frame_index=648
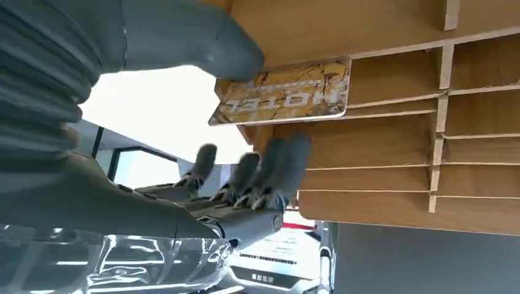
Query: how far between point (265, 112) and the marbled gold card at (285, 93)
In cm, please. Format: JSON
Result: {"result_cm": 1.3}
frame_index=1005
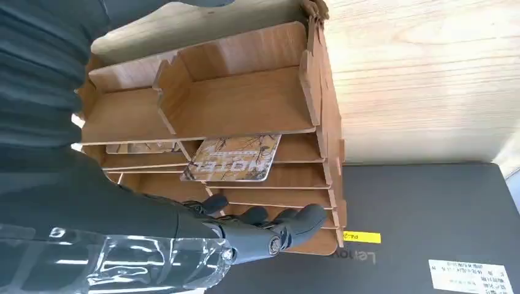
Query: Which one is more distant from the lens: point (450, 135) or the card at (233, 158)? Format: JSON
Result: {"result": "point (450, 135)"}
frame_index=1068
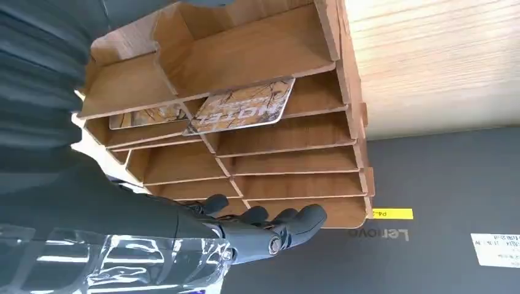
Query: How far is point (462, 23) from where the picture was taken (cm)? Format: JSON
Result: {"result_cm": 19.8}
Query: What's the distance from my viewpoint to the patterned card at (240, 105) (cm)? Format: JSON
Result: {"result_cm": 14.0}
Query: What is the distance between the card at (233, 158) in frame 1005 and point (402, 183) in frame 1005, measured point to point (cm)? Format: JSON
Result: {"result_cm": 29.7}
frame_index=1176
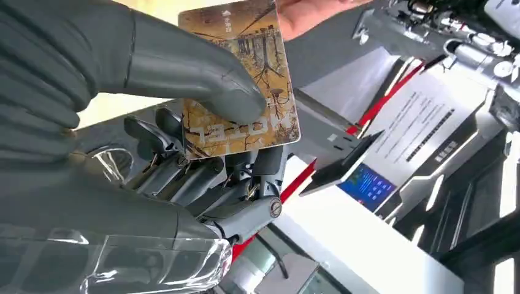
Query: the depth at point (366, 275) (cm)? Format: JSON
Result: {"result_cm": 291.3}
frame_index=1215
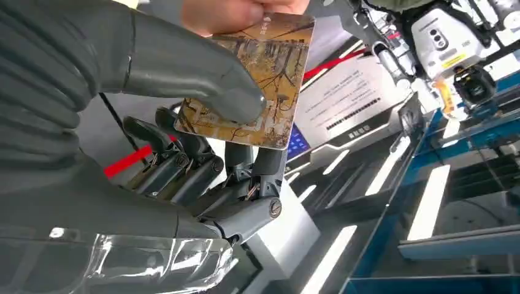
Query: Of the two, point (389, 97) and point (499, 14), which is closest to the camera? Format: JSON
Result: {"result": "point (499, 14)"}
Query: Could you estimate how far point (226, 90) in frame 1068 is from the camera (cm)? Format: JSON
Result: {"result_cm": 15.8}
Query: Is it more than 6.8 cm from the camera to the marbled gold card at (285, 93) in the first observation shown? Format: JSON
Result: {"result": true}
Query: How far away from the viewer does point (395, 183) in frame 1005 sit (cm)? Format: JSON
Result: {"result_cm": 36.6}
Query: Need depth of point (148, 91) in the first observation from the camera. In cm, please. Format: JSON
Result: {"result_cm": 32.3}
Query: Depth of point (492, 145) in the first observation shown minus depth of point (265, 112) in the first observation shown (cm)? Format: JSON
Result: {"result_cm": 3.4}
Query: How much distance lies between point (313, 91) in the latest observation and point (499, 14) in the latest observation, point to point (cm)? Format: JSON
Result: {"result_cm": 485.4}
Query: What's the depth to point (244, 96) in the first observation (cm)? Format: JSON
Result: {"result_cm": 11.8}
